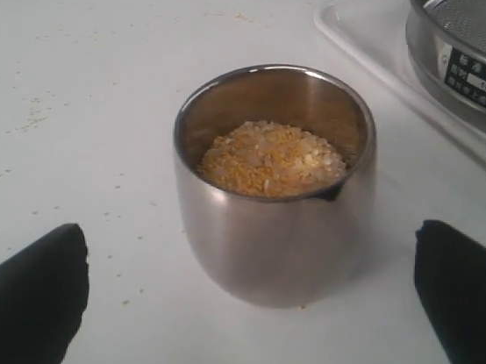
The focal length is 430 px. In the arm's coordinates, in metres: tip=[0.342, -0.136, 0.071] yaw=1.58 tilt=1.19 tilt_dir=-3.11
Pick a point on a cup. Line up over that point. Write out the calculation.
Cup: pixel (276, 253)
Going straight down, the gripper lands at: (258, 354)
Offset right in the image: about 0.008 m
Offset up in the image: about 0.013 m
Image right, in the arm's axes = (cos(yaw), sin(yaw)) = (cos(1.58), sin(1.58)) = (-0.009, 1.000)
Image up, in the arm's axes = (-sin(yaw), cos(yaw)) = (-1.000, -0.009)
Move = offset right * image right + offset up * image up = 0.008 * (-0.009, 1.000) + 0.013 * (-1.000, -0.009) = (-0.013, 0.008) m
New position = tip + move = (0.342, -0.136) + (-0.013, 0.008) = (0.329, -0.128) m
Distance to move = sqrt((-0.013)^2 + 0.008^2) = 0.015 m
Lined up before the move (within 0.02 m)? 0.015 < 0.02, so yes
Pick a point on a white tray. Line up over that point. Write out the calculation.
White tray: pixel (364, 21)
Going straight down, the gripper lands at: (258, 354)
Offset right in the image: about 0.086 m
Offset up in the image: about 0.235 m
Image right, in the arm's axes = (cos(yaw), sin(yaw)) = (cos(1.58), sin(1.58)) = (-0.009, 1.000)
Image up, in the arm's axes = (-sin(yaw), cos(yaw)) = (-1.000, -0.009)
Move = offset right * image right + offset up * image up = 0.086 * (-0.009, 1.000) + 0.235 * (-1.000, -0.009) = (-0.236, 0.084) m
New position = tip + move = (0.342, -0.136) + (-0.236, 0.084) = (0.106, -0.052) m
Distance to move = sqrt((-0.236)^2 + 0.084^2) = 0.251 m
Lined up before the move (within 0.02 m)? 0.251 >= 0.02, so no
